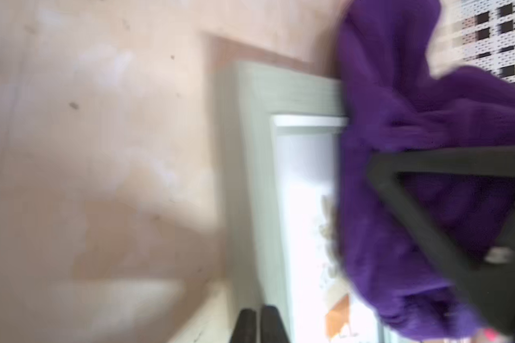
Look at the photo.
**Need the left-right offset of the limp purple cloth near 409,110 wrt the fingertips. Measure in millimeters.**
Measured sideways from the fingers, the position of the limp purple cloth near 409,110 is 75mm to the right.

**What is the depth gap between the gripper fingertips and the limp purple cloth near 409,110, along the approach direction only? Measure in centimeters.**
The approach-axis offset between the TCP and the limp purple cloth near 409,110 is 6cm.

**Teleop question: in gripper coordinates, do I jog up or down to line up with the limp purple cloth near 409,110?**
In the gripper frame, the vertical direction toward the limp purple cloth near 409,110 is up.

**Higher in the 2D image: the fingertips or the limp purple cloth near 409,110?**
In the 2D image, the limp purple cloth near 409,110 appears higher than the fingertips.

